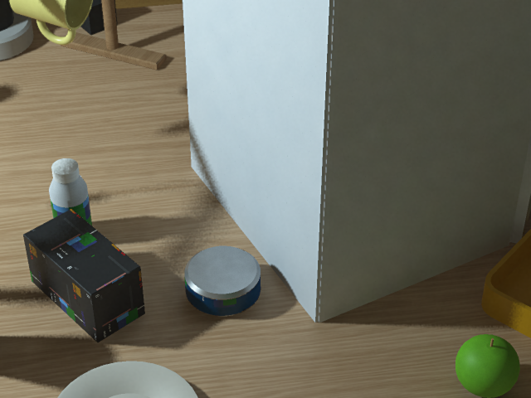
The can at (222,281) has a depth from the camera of 1.23 m.
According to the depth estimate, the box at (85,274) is 1.18 m from the camera.
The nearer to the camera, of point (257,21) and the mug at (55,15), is point (257,21).
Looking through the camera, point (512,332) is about 1.22 m away.
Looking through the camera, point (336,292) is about 1.22 m away.
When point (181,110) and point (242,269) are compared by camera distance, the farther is point (181,110).
